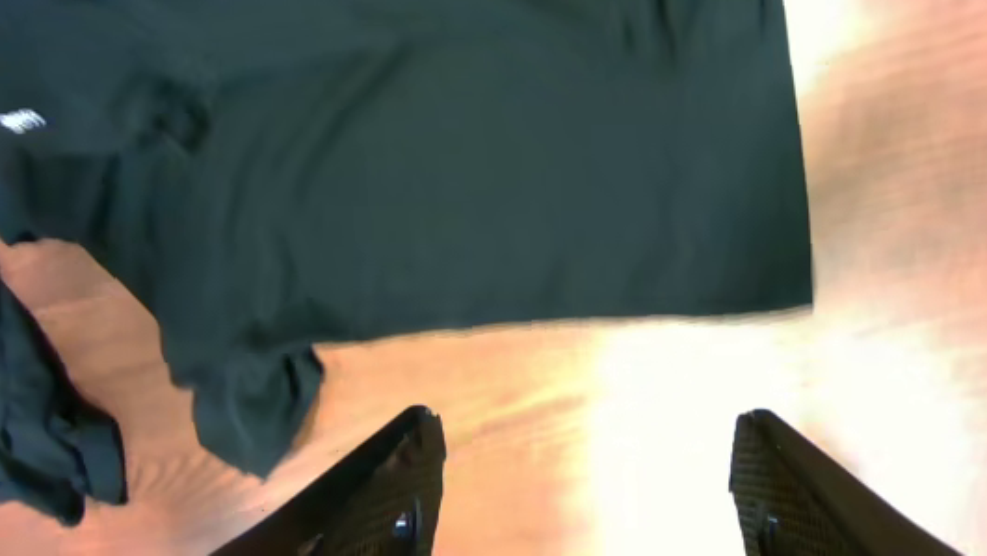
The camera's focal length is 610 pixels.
The dark fabric seen at (394, 112) lies roughly 0.333 m from the fingertips.
